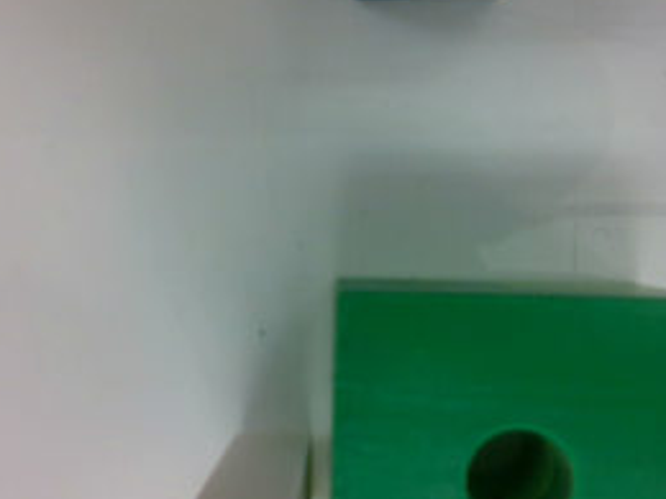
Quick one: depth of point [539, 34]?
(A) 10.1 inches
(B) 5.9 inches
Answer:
(B)
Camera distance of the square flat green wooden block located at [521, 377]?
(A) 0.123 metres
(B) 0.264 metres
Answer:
(A)
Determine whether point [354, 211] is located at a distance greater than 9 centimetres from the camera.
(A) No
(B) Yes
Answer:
(B)
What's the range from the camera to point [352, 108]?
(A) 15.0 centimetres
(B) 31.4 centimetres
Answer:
(A)
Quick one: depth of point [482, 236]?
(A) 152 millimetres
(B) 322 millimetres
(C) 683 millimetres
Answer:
(A)
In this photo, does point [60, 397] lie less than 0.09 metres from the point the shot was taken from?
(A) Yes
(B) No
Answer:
(B)
